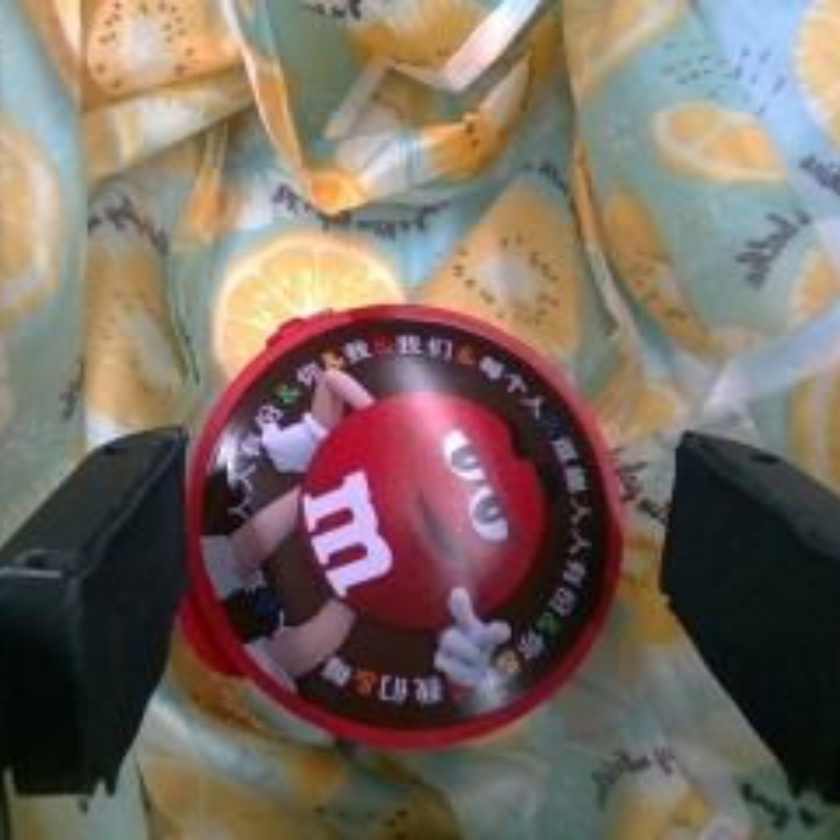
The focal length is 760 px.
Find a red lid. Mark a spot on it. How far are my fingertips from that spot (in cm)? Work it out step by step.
Where the fingertips would meet: pixel (412, 464), depth ≈ 11.2 cm
Red lid: pixel (404, 526), depth ≈ 10.6 cm
Ahead = object depth - fingertip depth = 10.6 - 11.2 = -0.6 cm
Right of the fingertips ≈ -0.2 cm
Down from the fingertips ≈ 0.8 cm
Straight-line distance = √(ahead² + right² + down²) = √((-0.6)² + (-0.2)² + 0.8²) = 1.0 cm
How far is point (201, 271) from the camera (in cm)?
18.4
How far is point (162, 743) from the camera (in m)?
0.13
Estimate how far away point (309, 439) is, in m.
0.11
